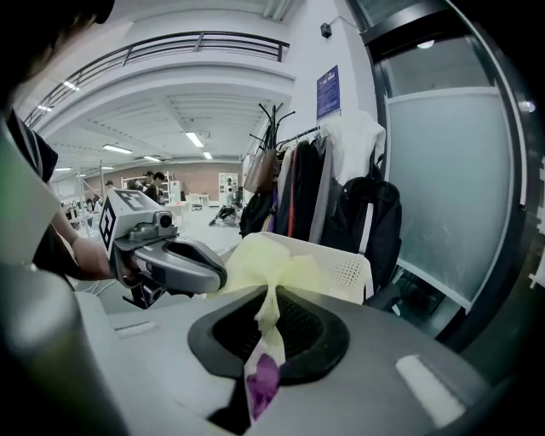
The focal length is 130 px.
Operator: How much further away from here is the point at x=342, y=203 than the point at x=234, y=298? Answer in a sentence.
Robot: It's 16.2 in deeper.
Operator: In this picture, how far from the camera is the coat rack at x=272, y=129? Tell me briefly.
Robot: Close to 33.9 in.
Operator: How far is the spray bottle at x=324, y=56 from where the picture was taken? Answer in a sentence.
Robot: I can't spot any spray bottle.
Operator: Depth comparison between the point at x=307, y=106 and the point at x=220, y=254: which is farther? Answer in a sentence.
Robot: It's the point at x=307, y=106.
